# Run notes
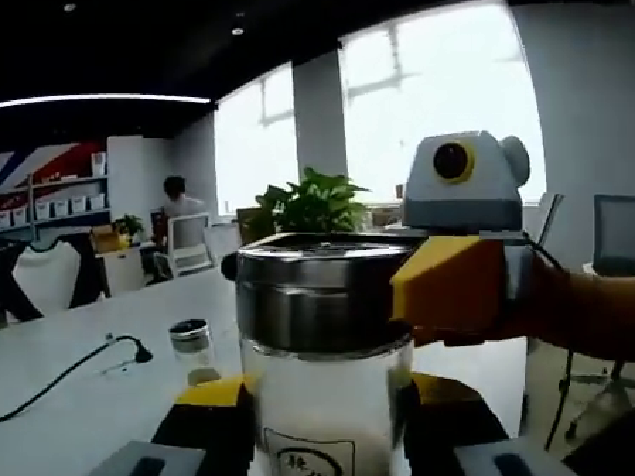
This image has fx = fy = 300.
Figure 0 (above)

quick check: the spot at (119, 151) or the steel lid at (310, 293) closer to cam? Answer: the steel lid at (310, 293)
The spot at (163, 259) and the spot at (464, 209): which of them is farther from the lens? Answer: the spot at (163, 259)
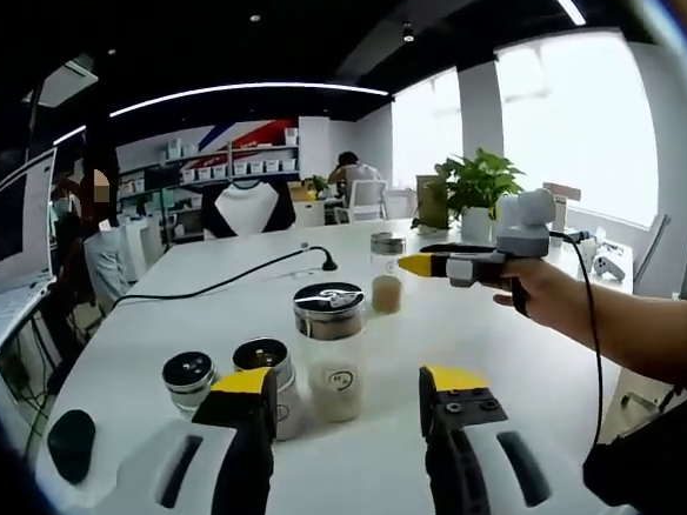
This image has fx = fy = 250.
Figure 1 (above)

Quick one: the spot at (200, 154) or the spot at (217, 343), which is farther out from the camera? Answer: the spot at (200, 154)
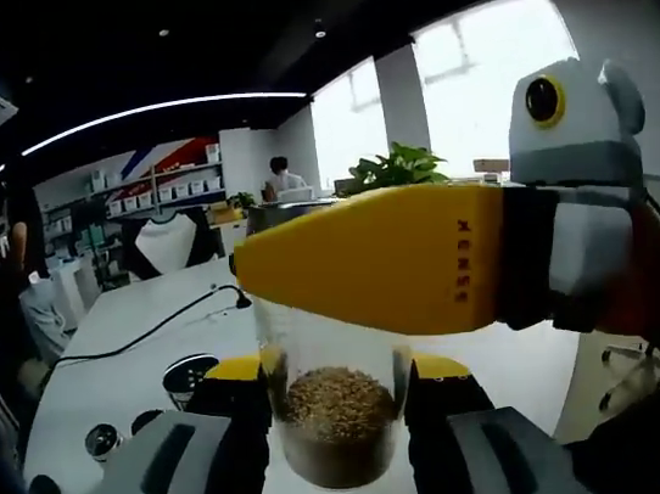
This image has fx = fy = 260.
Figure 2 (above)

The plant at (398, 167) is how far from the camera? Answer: 0.87 m
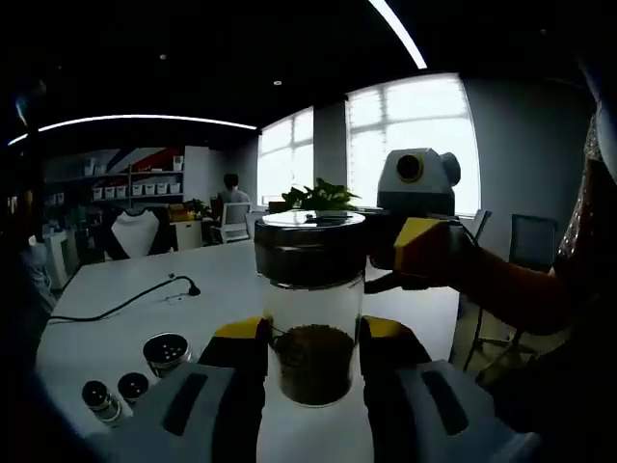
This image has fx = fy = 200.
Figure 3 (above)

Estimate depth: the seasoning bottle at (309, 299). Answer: 0.08 m
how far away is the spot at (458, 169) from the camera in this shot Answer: 0.16 m
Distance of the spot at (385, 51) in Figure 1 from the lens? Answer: 2.36 m
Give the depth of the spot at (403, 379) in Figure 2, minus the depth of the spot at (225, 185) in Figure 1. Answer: -1.01 m
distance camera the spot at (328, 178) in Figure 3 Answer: 2.95 m
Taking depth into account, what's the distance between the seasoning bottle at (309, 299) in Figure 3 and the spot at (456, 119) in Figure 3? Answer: 2.62 m
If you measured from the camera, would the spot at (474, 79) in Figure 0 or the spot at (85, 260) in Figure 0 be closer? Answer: the spot at (85, 260) in Figure 0
